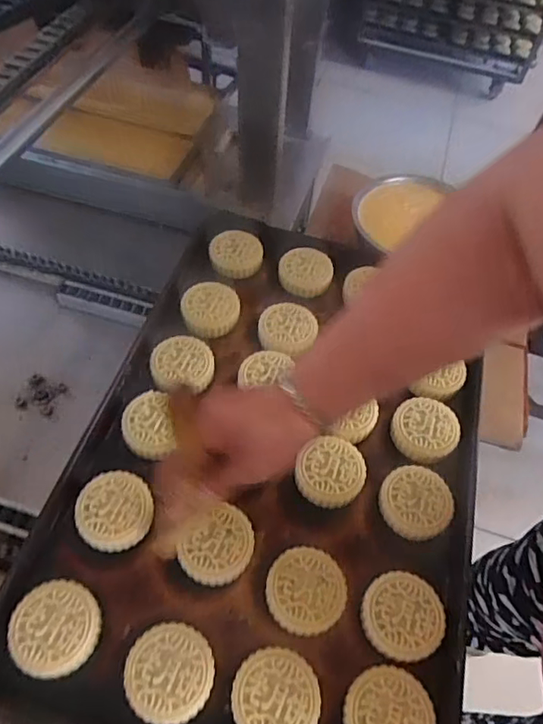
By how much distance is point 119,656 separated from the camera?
45.5cm

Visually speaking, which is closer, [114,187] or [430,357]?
[430,357]

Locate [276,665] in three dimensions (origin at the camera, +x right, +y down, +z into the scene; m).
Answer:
(0.004, 0.254, 0.441)

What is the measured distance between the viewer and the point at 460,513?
0.550 meters

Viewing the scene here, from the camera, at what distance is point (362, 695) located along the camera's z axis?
1.424 feet

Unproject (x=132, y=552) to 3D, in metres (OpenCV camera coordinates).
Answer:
(-0.133, 0.183, 0.506)

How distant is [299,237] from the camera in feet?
2.426

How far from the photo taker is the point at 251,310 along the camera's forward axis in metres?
0.676

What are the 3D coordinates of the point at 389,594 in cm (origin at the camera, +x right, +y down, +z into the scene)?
(10.8, 21.2, 48.1)

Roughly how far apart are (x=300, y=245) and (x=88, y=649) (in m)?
0.537

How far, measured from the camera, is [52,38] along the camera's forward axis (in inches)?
24.57

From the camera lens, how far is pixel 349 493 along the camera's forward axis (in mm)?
534

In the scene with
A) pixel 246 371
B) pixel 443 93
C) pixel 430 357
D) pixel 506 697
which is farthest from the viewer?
pixel 443 93

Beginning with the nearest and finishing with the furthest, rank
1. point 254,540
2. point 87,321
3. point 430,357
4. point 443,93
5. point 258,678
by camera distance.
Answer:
point 430,357, point 258,678, point 254,540, point 87,321, point 443,93

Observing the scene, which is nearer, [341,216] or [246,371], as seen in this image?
[246,371]

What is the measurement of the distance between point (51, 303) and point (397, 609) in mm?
577

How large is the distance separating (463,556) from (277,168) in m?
0.669

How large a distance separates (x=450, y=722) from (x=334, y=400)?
28.3cm

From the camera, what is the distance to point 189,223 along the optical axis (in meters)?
0.799

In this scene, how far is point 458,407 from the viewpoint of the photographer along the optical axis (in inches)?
24.01

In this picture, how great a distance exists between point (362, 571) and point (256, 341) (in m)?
0.295

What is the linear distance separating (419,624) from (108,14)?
2.669 ft

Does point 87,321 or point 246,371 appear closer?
point 246,371
